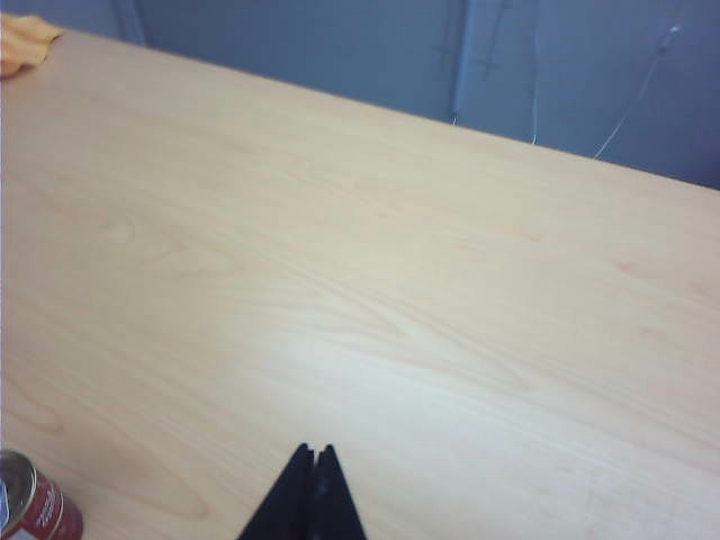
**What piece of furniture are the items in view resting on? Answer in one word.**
Table

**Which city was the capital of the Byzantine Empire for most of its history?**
Constantinople was the capital of the Byzantine Empire for most of its history.

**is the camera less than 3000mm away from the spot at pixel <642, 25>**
Yep

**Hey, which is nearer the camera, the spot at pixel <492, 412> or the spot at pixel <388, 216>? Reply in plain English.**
From the camera's viewpoint, the closer of the spot at pixel <492, 412> and the spot at pixel <388, 216> is the spot at pixel <492, 412>.

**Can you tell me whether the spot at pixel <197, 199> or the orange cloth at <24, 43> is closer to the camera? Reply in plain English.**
For the spot at pixel <197, 199> versus the orange cloth at <24, 43>, closer to the camera is the spot at pixel <197, 199>.

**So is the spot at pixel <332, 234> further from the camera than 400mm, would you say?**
Yep

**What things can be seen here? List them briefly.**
Wooden table, red can, orange cloth-like item, black gripper, thin cables

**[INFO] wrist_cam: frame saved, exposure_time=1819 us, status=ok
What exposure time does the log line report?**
1819 us

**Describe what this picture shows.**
A mostly empty light wooden table has a red can and some orange cloth-like material at its left side, with a black gripper tip at the bottom edge and a blue-grey background behind.

